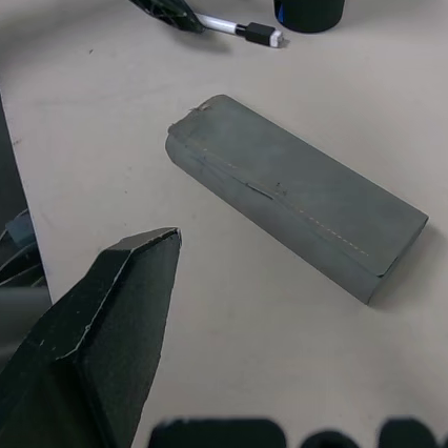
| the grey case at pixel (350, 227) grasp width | 6 centimetres. |
